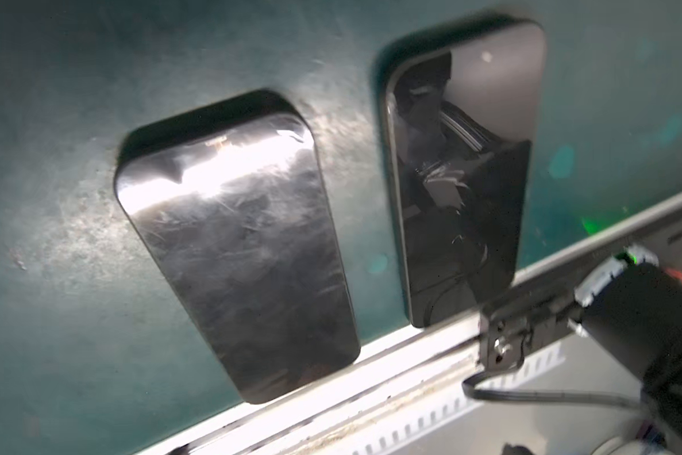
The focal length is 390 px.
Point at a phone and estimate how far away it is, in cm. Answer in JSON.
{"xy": [462, 92], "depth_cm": 15.5}
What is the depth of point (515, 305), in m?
0.251
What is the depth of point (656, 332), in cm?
22.7
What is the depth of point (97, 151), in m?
0.130
